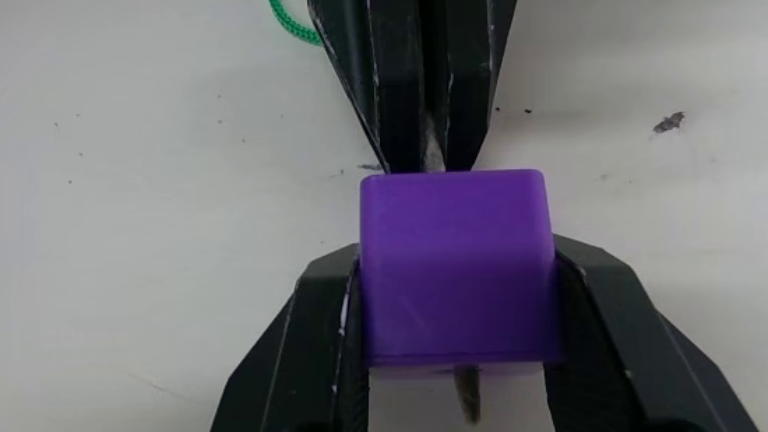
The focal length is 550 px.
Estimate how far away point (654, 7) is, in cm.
11.6
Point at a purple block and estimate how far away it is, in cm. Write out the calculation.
Location: (455, 283)
Edges: (360, 273), (556, 264)
Size in the image = sqrt((556 - 360)^2 + (273 - 264)^2) = 196 px
Real size ≈ 2.9 cm
Distance = focal length * real size / size in the image = 550 * 2.9 / 196 = 8.1 cm
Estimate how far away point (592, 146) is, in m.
0.108
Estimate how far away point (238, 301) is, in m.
0.103
